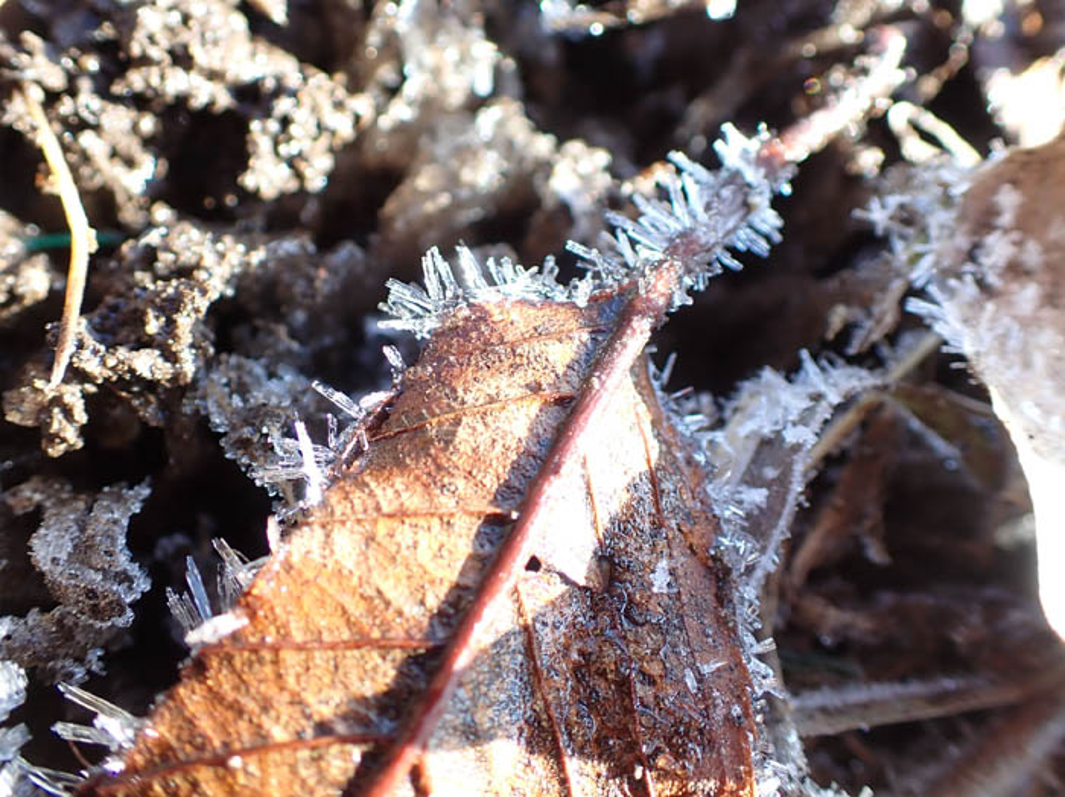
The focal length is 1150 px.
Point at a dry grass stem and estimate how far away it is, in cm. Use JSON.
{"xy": [75, 231], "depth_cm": 7.7}
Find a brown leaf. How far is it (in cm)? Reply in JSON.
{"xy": [417, 566], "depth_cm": 6.2}
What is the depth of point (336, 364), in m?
0.085
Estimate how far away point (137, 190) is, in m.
0.082
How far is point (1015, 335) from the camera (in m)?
0.078
